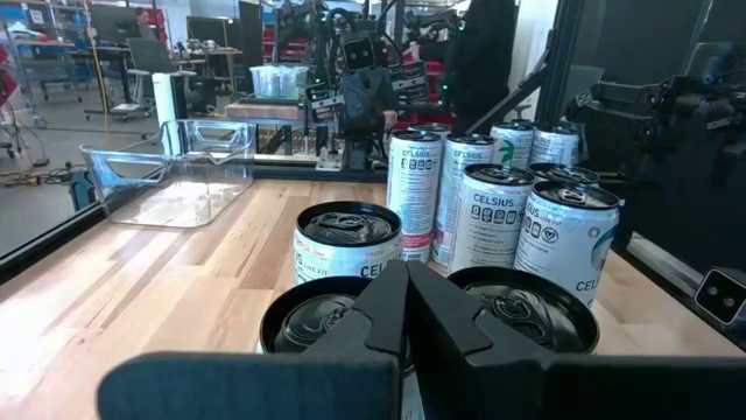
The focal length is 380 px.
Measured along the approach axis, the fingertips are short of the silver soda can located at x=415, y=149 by twenty-nine centimetres.
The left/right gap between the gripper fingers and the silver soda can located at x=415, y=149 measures three centimetres right.
